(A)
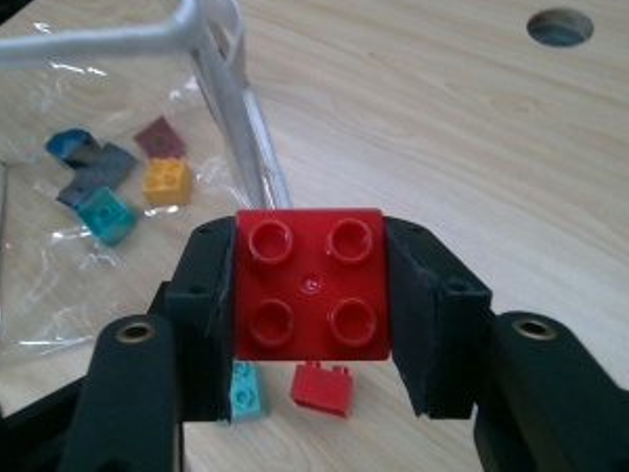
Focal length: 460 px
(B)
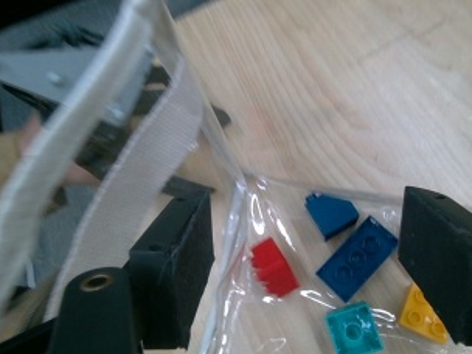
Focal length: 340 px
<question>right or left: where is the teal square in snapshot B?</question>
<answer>right</answer>
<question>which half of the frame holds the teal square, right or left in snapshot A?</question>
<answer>left</answer>
